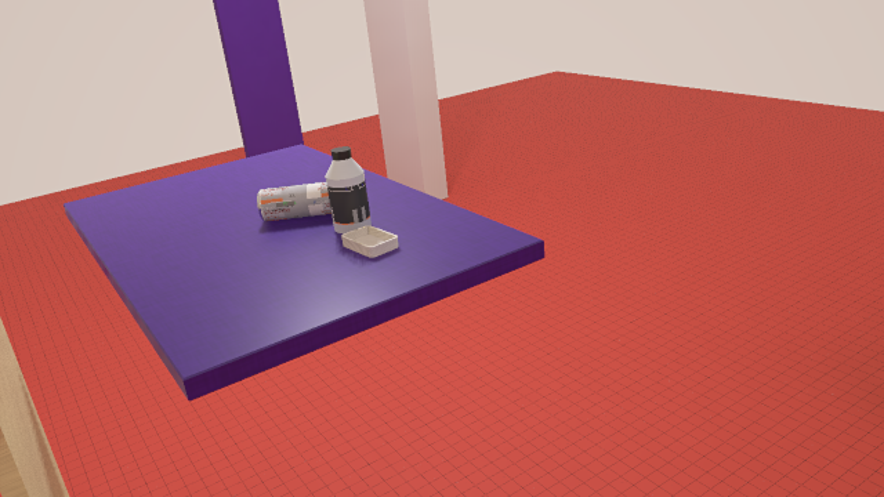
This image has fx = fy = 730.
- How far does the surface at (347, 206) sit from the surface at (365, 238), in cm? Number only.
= 5.7
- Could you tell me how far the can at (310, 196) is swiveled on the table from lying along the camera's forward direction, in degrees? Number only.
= 88
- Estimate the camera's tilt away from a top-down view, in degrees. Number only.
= 67
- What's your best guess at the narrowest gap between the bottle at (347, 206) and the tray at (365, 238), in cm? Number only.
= 2.2
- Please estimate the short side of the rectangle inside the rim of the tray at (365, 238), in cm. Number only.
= 4.6
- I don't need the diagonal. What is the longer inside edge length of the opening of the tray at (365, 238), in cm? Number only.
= 7.2
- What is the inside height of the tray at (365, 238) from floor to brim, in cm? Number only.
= 1.3
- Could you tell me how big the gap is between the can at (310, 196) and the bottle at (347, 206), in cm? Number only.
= 2.6
